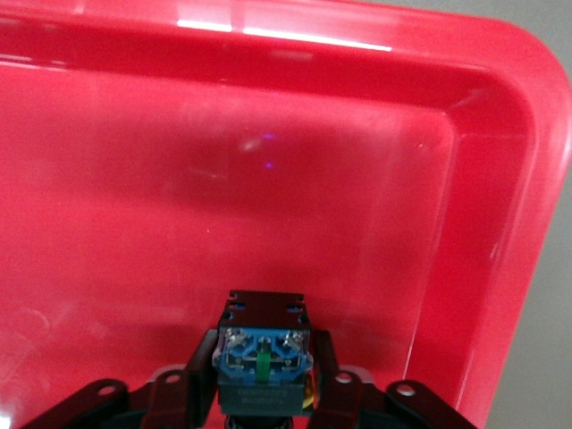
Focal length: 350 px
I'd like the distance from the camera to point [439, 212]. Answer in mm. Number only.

141

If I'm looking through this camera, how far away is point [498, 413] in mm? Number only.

174

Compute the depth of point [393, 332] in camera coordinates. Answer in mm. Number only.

157

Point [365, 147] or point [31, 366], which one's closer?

point [365, 147]

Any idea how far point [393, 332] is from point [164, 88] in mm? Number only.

139

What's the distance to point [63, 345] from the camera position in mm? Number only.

153

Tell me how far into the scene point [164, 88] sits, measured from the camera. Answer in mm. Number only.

124

